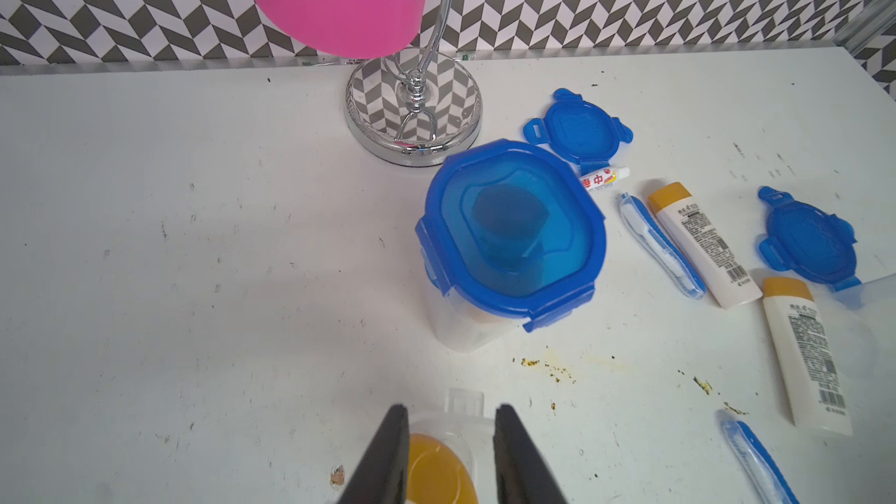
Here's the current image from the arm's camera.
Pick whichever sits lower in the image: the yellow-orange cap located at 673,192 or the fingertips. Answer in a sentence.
The fingertips are lower in the image.

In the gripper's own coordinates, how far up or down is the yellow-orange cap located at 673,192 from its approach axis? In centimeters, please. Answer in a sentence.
In the gripper frame, the vertical correction needed to align with the yellow-orange cap located at 673,192 is 4.2 centimeters down.

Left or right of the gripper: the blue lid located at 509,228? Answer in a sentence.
With respect to the fingers, the blue lid located at 509,228 is located on the right.

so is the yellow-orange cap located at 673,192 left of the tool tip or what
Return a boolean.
False

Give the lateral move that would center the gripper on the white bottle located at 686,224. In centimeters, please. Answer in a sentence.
Laterally, the white bottle located at 686,224 lies away from the gripper tips by 23.6 centimeters to the right.

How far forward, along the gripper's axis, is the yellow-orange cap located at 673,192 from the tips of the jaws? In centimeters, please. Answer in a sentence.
The remaining forward travel before the fingers are even with the yellow-orange cap located at 673,192 is 25.4 centimeters.

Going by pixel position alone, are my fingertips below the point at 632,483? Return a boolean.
False.

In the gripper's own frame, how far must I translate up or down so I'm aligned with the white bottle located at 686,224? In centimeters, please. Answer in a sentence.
For the arm to point straight at the white bottle located at 686,224, its up/down shift in the gripper's frame is 6.1 centimeters down.

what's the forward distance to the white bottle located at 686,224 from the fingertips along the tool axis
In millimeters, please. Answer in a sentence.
The remaining forward travel before the fingers are even with the white bottle located at 686,224 is 227 millimeters.

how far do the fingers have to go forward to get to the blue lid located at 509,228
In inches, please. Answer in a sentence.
To be level with the blue lid located at 509,228, the gripper must still advance 3.3 inches.

